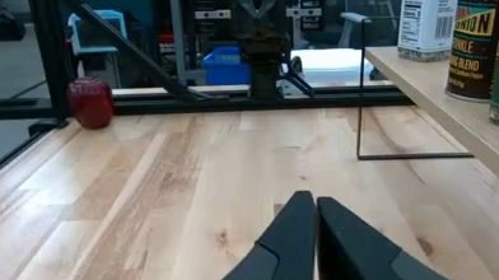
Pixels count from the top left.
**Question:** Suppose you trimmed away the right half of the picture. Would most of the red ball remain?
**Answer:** yes

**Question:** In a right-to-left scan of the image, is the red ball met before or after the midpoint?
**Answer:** after

